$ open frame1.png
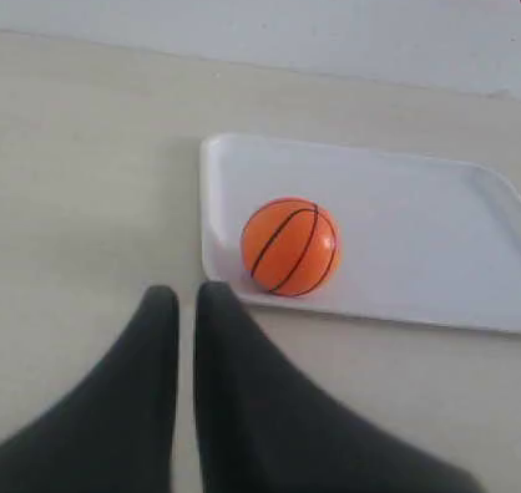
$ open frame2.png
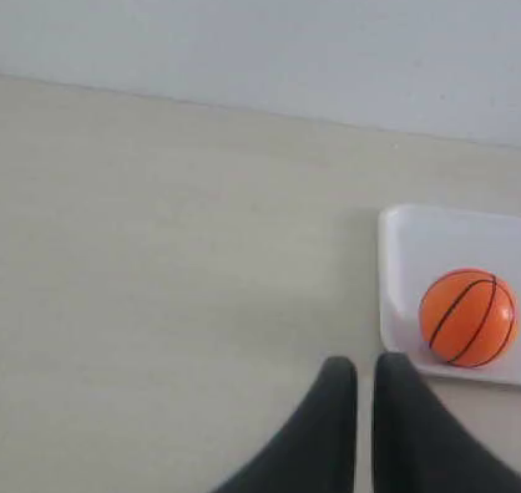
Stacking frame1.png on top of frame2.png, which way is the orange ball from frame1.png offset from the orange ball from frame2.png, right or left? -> Left
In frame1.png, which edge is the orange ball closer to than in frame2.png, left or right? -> Left
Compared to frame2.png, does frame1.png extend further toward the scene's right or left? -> Right
